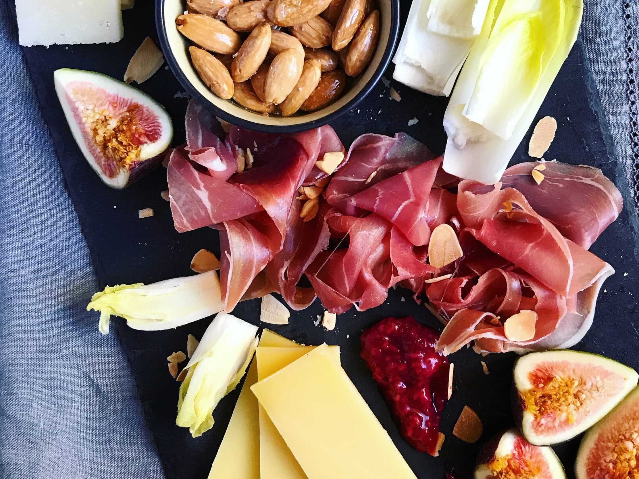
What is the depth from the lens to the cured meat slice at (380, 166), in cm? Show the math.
Edge pixels: (325, 199), (411, 136)
Actual size parallel to the image plane ≈ 4.3 cm
Apparent size = sqrt((411 - 325)^2 + (199 - 136)^2) = 107 px
Focal length ≈ 790 px
Distance = focal length * actual size / apparent size = 790 * 4.3 / 107 = 31.7 cm
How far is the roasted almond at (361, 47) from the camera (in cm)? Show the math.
Edge pixels: (379, 11), (347, 75)
Actual size parallel to the image plane ≈ 2.6 cm
Apparent size = sqrt((379 - 347)^2 + (75 - 11)^2) = 72 px
Distance = focal length * actual size / apparent size = 790 * 2.6 / 72 = 28.5 cm
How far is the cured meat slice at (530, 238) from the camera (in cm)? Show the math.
Edge pixels: (460, 182), (587, 287)
Actual size parallel to the image plane ≈ 6.6 cm
Apparent size = sqrt((587 - 460)^2 + (287 - 182)^2) = 165 px
Distance = focal length * actual size / apparent size = 790 * 6.6 / 165 = 31.6 cm
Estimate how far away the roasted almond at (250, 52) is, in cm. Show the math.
Edge pixels: (269, 23), (235, 82)
Actual size parallel to the image plane ≈ 2.5 cm
Apparent size = sqrt((269 - 235)^2 + (82 - 23)^2) = 68 px
Distance = focal length * actual size / apparent size = 790 * 2.5 / 68 = 29.0 cm
